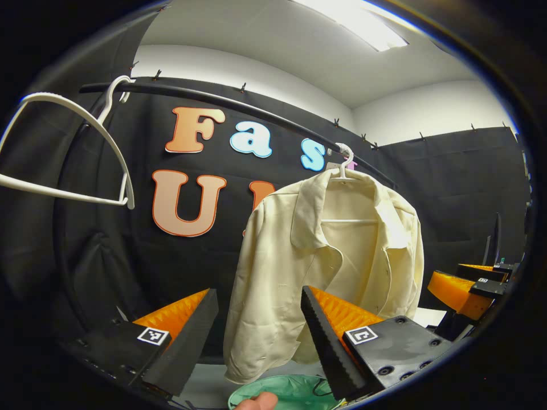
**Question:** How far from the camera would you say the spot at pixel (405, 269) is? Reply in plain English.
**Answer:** Seen from the camera, the spot at pixel (405, 269) lies at a depth of 311 mm.

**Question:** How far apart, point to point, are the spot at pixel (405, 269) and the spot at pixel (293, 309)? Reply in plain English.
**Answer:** The direct distance between the spot at pixel (405, 269) and the spot at pixel (293, 309) works out to 272 mm.

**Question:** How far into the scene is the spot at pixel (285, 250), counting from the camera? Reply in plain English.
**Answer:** Measured from the camera, the spot at pixel (285, 250) is 345 mm away.

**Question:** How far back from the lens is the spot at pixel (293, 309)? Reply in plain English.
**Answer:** The spot at pixel (293, 309) appears at a camera distance of 323 mm.

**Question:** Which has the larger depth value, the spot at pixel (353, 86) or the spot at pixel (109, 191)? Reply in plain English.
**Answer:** Seen from the camera, of the spot at pixel (353, 86) and the spot at pixel (109, 191) the further one is the spot at pixel (353, 86).

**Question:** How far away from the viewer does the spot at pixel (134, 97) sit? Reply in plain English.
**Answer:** Relative to the camera, the spot at pixel (134, 97) sits at a depth of 609 mm.

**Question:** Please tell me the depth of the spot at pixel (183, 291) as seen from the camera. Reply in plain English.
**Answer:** The z-distance from the camera to the spot at pixel (183, 291) is 685 mm.

